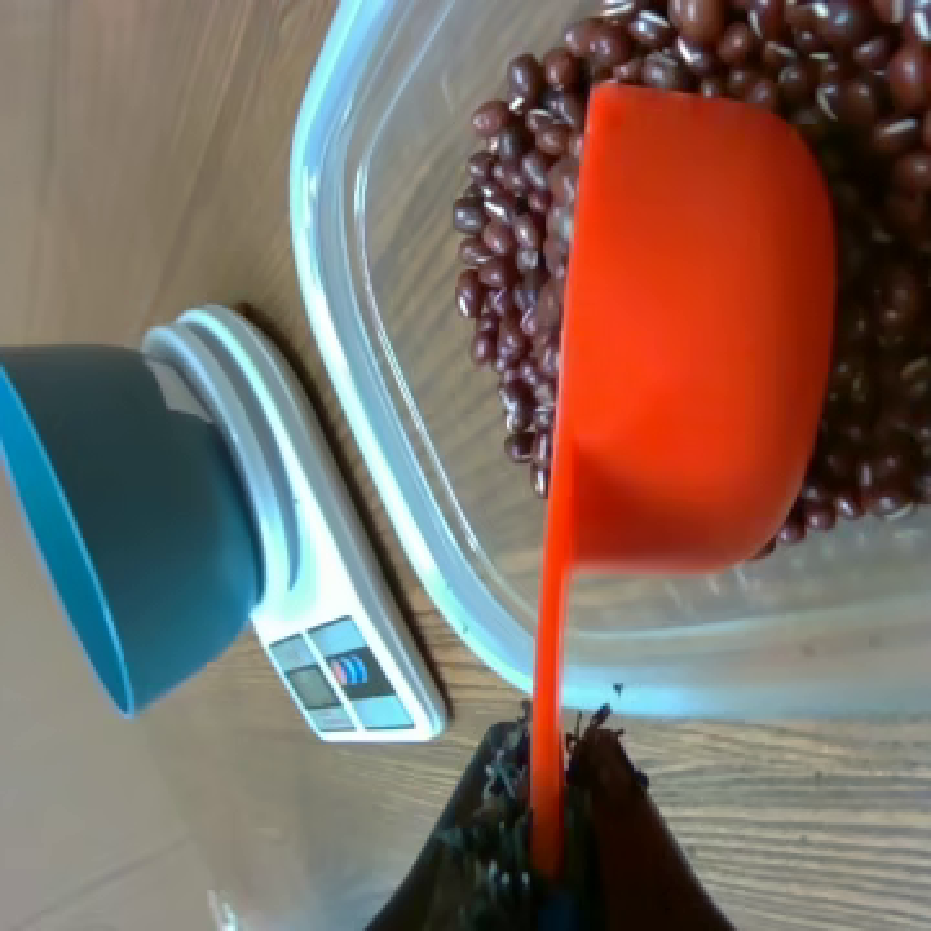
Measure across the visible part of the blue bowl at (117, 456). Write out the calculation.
Actual span ≈ 13.8 cm
Edge pixels: (69, 348), (201, 665)
Span in pixels = √((201 − 69)² + (665 − 348)²) = 343 px
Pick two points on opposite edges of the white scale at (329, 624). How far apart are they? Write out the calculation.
Actual span ≈ 21.2 cm
Edge pixels: (190, 311), (382, 741)
Span in pixels = √((382 − 190)² + (741 − 311)²) = 471 px
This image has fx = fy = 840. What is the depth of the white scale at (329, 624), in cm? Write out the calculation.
Depth = focal length × actual span ÷ span in pixels = 840 × 21.2 ÷ 471 = 37.8 cm
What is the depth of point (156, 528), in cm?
31.1
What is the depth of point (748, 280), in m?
0.09
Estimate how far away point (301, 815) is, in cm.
60.3
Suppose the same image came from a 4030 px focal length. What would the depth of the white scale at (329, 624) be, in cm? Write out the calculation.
Depth = focal length × actual span ÷ span in pixels = 4030 × 21.2 ÷ 471 = 181.4 cm
